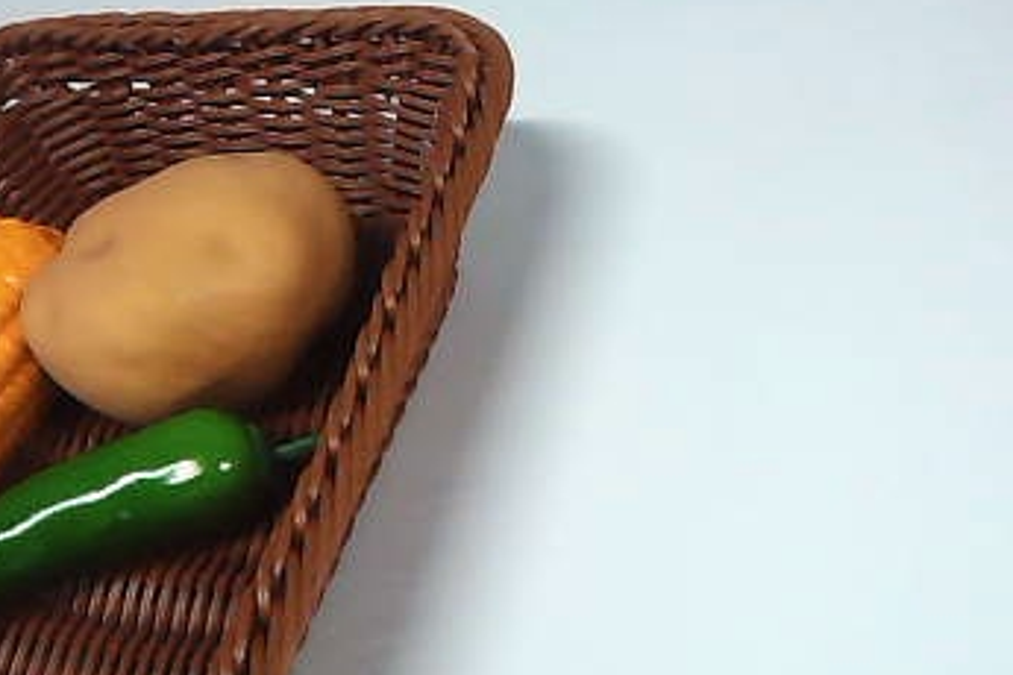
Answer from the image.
(1) If you cut the photo in half but wanted to keep the tan potato at (195,286), which half would you keep, right or left?
Solution: left
(2) Looking at this photo's reflection in a mirror, which side of the picture is the tan potato at (195,286) on, left or right?
Solution: right
